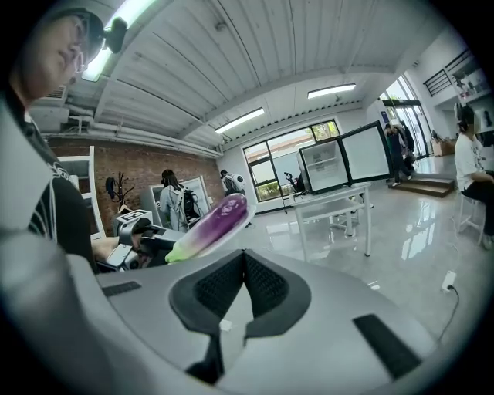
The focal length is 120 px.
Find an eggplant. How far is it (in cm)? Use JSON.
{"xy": [210, 224], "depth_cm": 17.4}
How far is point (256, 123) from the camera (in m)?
3.330
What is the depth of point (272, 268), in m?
0.069
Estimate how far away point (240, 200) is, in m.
0.207
